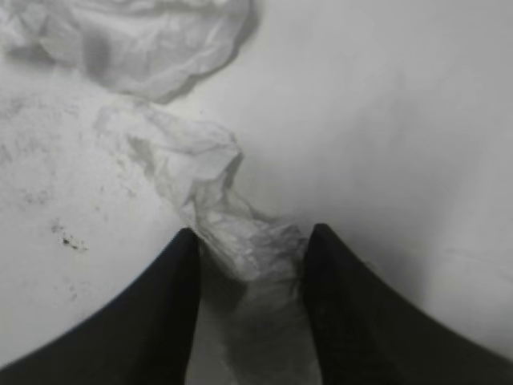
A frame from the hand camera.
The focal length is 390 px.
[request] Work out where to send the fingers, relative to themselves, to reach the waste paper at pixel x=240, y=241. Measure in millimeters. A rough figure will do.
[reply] left: 4 mm; up: 8 mm; back: 1 mm
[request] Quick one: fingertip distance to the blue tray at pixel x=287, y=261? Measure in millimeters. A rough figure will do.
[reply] not visible
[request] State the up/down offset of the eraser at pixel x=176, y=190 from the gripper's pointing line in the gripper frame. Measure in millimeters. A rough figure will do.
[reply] not found
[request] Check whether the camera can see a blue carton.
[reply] no
